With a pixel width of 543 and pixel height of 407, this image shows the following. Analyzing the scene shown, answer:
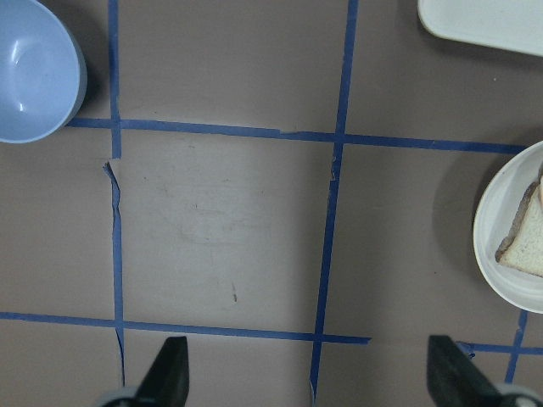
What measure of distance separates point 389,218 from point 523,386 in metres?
0.28

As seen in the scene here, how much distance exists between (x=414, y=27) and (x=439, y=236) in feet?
0.74

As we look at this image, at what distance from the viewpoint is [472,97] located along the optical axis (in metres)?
0.41

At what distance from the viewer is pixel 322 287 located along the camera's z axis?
0.46 metres

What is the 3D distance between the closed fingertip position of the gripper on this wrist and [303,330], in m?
0.33

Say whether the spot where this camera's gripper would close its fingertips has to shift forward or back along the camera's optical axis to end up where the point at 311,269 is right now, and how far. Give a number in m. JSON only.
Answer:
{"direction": "forward", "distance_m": 0.295}

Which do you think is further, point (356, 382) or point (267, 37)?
point (356, 382)

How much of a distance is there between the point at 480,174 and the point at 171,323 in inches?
15.45

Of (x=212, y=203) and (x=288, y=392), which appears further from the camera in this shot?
(x=288, y=392)

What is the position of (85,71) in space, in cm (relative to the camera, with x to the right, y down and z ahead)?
(-18.2, -12.9, 38.0)

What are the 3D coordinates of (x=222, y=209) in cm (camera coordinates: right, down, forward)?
(-5.7, 0.4, 44.1)

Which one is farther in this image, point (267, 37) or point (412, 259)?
point (412, 259)

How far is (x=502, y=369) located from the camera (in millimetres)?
481

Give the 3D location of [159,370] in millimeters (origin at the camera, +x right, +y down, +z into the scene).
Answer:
(-35, 51, 121)

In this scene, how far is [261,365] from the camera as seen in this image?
48.4cm

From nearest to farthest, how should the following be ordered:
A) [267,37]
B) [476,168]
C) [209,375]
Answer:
[267,37] → [476,168] → [209,375]

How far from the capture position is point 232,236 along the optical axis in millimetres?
448

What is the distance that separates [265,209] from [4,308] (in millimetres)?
337

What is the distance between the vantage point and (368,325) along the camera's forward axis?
0.47 m

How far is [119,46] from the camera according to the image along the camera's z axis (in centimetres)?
40.4

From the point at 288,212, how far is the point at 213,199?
0.277ft

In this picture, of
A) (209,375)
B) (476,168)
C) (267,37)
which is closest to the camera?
(267,37)

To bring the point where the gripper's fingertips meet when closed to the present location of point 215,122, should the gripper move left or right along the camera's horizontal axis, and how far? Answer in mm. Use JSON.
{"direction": "left", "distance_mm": 75}

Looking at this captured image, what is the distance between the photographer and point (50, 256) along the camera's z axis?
45.5 cm

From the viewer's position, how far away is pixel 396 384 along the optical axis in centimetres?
48.7

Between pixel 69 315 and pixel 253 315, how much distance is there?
0.722 ft

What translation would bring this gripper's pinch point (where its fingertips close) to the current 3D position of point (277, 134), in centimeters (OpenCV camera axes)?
(-0.9, -13.3, 26.2)
